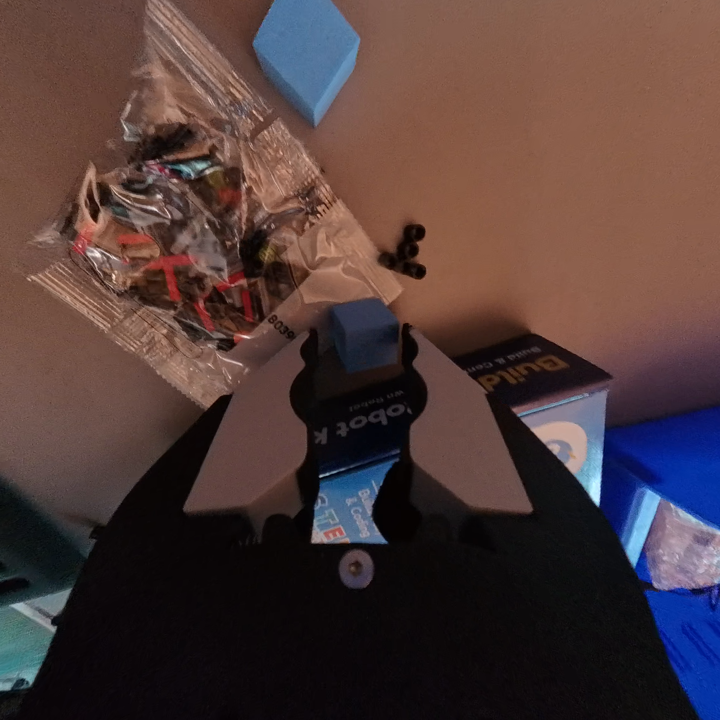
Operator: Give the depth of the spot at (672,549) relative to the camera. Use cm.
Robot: Its depth is about 22.3 cm.
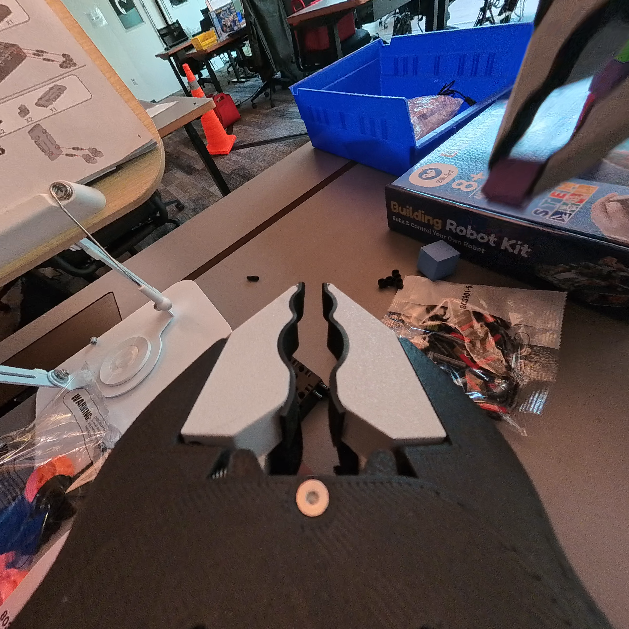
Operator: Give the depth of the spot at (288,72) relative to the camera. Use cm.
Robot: Its depth is about 328.0 cm.
